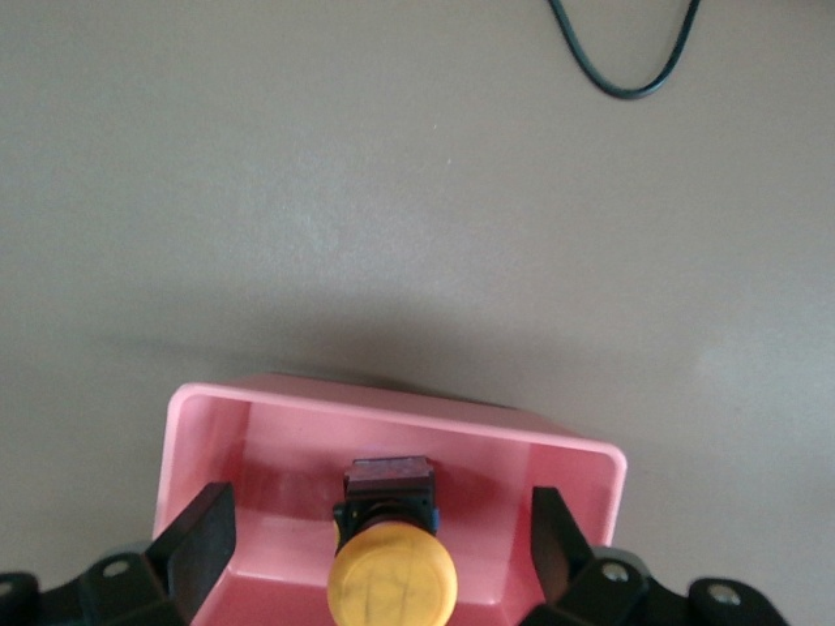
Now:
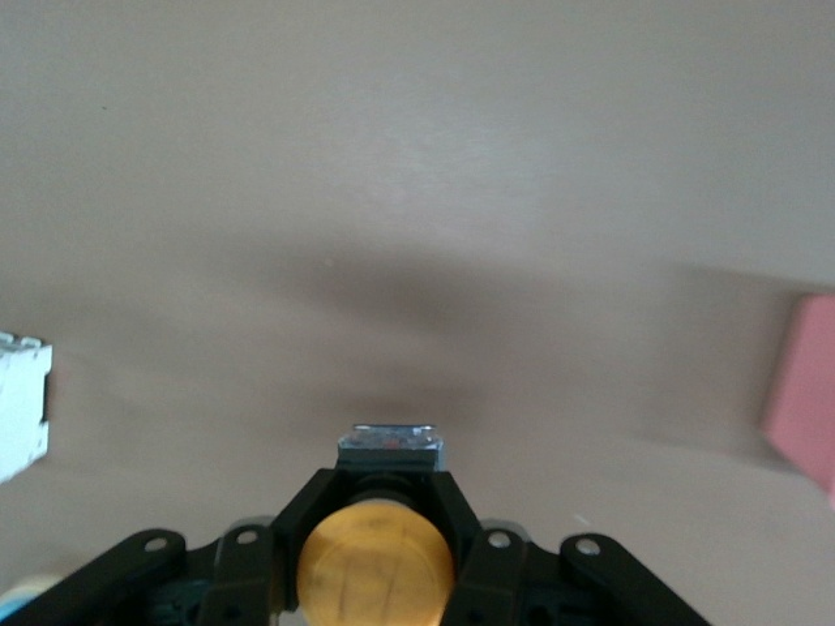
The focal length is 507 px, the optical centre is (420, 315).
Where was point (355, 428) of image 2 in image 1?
moved
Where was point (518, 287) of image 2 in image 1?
out of view
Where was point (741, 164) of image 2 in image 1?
[143, 202]
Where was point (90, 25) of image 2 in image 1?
out of view
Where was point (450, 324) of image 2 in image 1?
out of view
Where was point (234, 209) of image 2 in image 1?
out of view
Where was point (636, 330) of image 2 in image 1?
[17, 422]
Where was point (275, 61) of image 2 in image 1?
out of view
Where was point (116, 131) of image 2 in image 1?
out of view
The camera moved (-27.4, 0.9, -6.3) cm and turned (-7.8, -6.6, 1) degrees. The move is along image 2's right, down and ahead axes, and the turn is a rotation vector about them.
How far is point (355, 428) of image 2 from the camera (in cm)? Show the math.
Same point in image 1: it moved, so can't triangulate
Estimated depth ≈ 19.4 cm
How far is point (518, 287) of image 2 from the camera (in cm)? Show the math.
Same point in image 1: out of view, so can't triangulate
Estimated depth ≈ 29.6 cm
